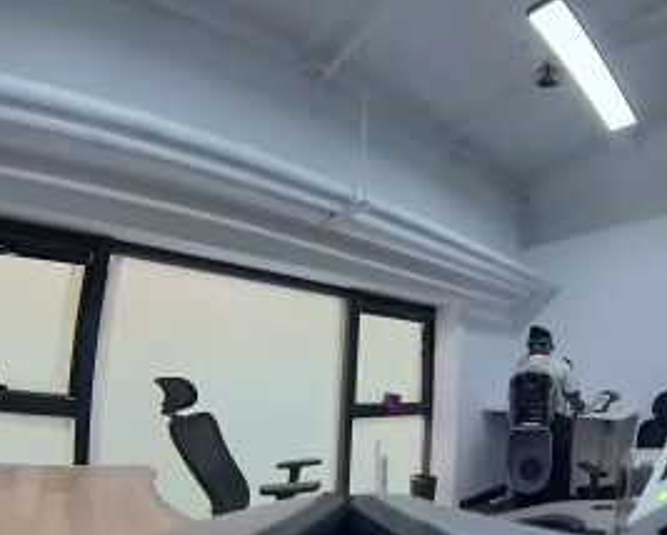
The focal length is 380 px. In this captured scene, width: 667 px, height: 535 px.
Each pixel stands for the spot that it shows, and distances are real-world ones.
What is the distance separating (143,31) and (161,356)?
1.79m

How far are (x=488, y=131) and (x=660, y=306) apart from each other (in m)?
2.08

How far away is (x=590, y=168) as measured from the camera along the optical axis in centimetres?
319.3

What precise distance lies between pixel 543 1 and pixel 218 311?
241.3 centimetres

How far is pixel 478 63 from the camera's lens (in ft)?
8.07

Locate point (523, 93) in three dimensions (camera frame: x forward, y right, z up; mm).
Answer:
(2654, 1461, 1390)

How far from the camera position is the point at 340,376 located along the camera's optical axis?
262.3 centimetres

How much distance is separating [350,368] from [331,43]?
2.26 meters

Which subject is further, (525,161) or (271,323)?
(525,161)

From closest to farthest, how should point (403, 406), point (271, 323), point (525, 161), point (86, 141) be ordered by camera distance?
point (86, 141), point (271, 323), point (403, 406), point (525, 161)

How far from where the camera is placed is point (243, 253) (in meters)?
2.09

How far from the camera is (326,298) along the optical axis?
270.0cm

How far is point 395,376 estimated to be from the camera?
292.5cm

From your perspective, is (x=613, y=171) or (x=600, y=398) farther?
(x=613, y=171)

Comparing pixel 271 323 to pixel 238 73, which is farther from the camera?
pixel 271 323

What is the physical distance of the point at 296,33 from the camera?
2.30 m

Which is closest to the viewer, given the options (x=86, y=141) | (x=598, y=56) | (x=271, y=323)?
(x=86, y=141)

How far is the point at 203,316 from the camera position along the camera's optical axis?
2167 millimetres

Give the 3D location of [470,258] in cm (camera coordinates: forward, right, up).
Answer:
(256.9, 97.2, 7.4)

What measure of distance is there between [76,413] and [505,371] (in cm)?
346.3

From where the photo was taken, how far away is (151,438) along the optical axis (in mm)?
1835

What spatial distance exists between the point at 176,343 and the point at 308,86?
1815 mm

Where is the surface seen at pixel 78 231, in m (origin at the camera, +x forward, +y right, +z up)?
(1.785, -1.340, 0.217)
